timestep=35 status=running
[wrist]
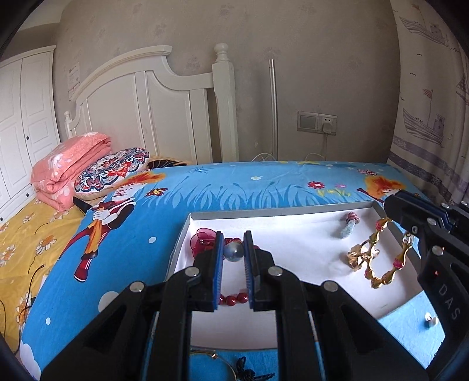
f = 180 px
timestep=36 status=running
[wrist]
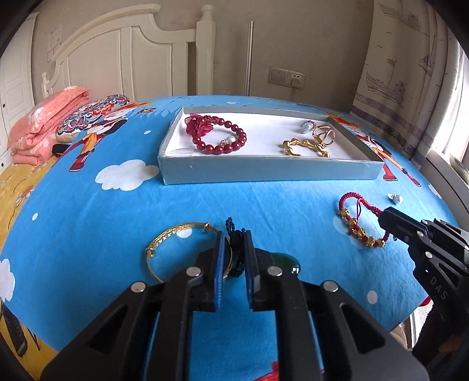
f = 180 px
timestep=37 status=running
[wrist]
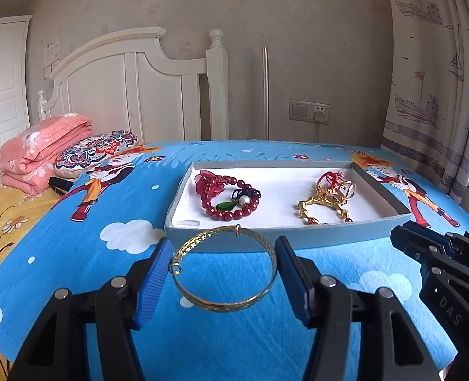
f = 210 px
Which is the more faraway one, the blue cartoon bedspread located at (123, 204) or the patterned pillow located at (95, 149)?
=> The patterned pillow.
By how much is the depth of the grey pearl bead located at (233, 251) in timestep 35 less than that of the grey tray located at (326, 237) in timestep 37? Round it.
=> 8 centimetres.
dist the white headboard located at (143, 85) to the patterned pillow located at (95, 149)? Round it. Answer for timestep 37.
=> Around 44 centimetres.
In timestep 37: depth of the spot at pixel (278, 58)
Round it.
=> Around 74 centimetres.
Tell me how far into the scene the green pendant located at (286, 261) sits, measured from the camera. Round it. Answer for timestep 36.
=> Around 12 centimetres.
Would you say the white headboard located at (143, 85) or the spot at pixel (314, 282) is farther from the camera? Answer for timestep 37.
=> The white headboard located at (143, 85).
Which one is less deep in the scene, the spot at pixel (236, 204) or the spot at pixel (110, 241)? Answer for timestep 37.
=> The spot at pixel (110, 241).
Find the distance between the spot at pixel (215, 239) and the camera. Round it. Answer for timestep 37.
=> Around 19 centimetres.
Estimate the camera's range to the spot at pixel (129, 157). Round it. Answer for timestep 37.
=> Around 45 centimetres.
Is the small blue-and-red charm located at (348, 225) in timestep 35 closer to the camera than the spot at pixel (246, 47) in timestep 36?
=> Yes.
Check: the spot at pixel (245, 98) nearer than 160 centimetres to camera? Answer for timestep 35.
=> Yes.
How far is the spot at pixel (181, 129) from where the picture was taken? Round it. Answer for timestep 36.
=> Around 26 centimetres.
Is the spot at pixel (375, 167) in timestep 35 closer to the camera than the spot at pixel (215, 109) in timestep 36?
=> No.
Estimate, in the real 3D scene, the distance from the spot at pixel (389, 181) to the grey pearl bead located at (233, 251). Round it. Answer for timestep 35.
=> Around 47 centimetres.
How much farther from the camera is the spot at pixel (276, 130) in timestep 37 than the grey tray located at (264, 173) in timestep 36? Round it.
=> 70 centimetres.
